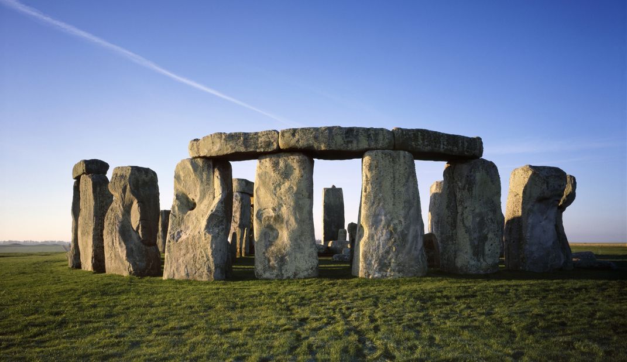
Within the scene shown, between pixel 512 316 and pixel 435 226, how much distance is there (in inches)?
293

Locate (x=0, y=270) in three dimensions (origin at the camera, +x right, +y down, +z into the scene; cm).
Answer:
(-761, 217, 1123)

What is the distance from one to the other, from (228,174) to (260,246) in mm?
1702

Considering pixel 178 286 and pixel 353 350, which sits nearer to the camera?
pixel 353 350

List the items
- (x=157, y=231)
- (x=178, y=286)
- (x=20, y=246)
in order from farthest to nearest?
(x=20, y=246) > (x=157, y=231) > (x=178, y=286)

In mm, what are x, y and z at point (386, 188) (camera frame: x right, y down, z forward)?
(1360, 136, 8594)

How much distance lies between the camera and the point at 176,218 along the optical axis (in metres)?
9.42

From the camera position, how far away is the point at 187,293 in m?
7.45

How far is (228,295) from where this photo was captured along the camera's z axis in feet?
23.8

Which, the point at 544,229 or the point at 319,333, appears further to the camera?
the point at 544,229

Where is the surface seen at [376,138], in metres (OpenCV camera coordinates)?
(1.20, -0.80, 8.76)

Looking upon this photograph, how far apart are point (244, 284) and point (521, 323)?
452 cm

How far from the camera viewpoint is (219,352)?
15.4 feet

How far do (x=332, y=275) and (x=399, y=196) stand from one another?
2.08 meters

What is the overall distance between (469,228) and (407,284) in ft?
7.91

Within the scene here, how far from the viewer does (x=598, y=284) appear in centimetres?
782

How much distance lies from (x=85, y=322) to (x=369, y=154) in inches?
211

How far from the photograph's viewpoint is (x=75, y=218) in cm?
1205

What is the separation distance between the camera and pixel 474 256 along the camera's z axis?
939 centimetres

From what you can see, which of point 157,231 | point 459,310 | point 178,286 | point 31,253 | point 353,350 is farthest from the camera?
point 31,253

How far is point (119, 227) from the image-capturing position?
31.6ft

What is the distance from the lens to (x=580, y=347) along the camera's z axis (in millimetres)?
4828

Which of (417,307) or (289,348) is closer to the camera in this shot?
(289,348)
